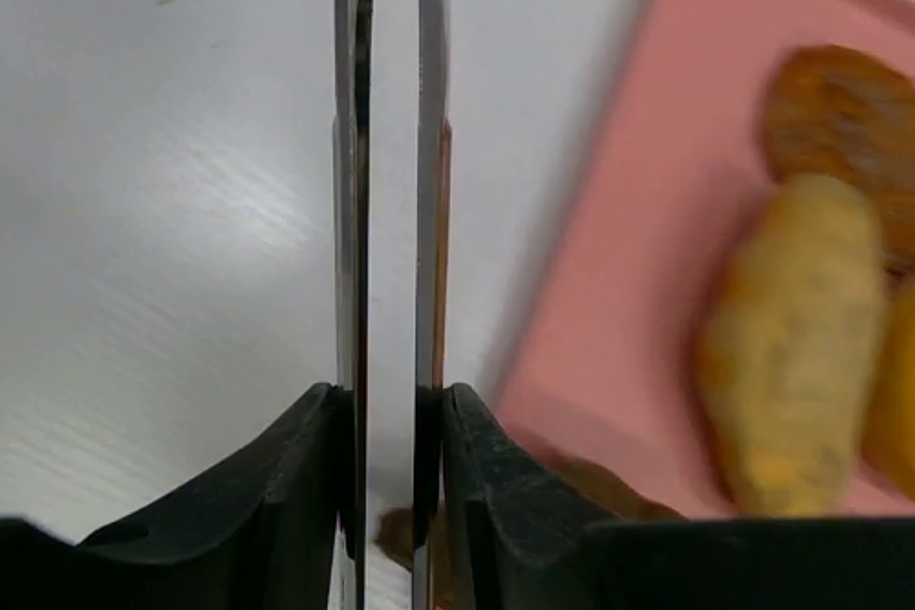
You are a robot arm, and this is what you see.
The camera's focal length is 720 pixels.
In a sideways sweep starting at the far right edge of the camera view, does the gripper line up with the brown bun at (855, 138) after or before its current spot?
before
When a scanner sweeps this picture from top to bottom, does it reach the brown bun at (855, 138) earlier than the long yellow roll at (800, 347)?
yes
